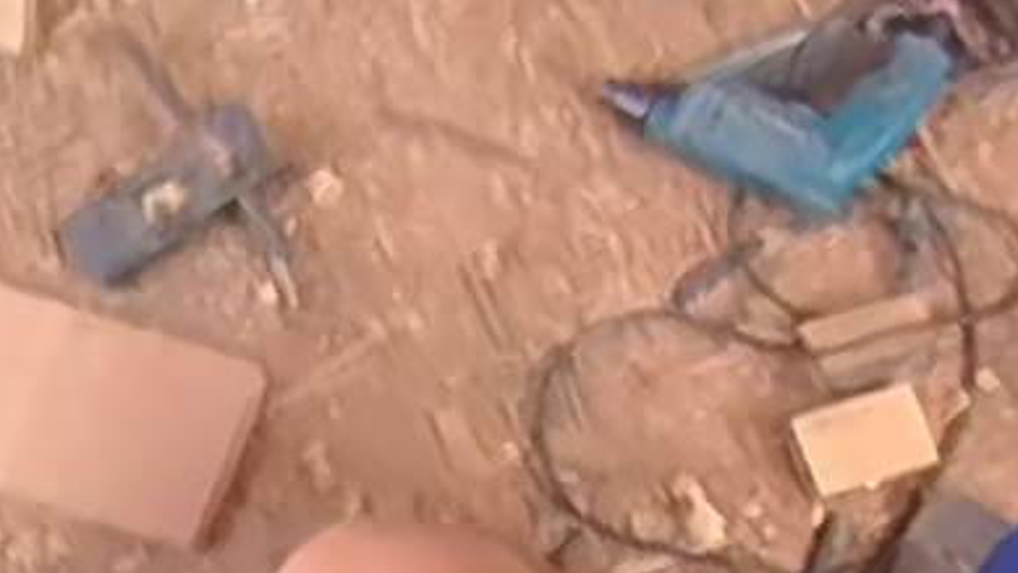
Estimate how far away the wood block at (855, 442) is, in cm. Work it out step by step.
Edges: (800, 463), (929, 423)
Physical size: about 9.9 cm
Apparent size = sqrt((929 - 800)^2 + (463 - 423)^2) = 135 px
Focal length: about 1730 px
Depth = focal length * physical size / apparent size = 1730 * 9.9 / 135 = 126.9 cm
